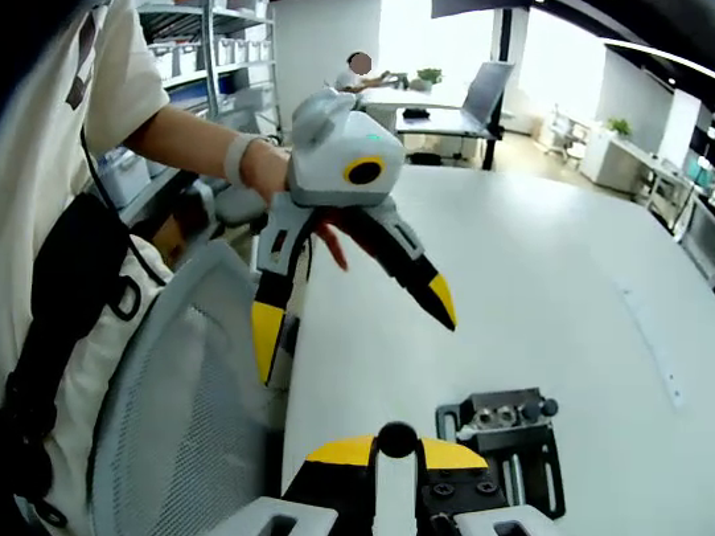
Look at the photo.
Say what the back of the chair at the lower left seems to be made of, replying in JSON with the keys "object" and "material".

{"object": "chair back", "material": "mesh fabric"}

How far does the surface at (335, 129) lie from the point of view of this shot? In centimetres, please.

16.1 cm.

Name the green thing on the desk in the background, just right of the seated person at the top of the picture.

It is a leafy green plant.

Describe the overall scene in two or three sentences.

This is a bright office or workshop with a large white table filling much of the view. A person on the left holds a grey gripper with yellow-tipped fingers over the table edge, and a dark metal fixture sits on the tabletop near the bottom. Behind them are storage shelves, desks, and another person seated near large windows.

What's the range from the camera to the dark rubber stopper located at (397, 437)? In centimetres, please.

10.7 cm.

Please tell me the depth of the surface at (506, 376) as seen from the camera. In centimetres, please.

28.5 cm.

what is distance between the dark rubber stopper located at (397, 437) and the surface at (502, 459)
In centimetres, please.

17.5 cm.

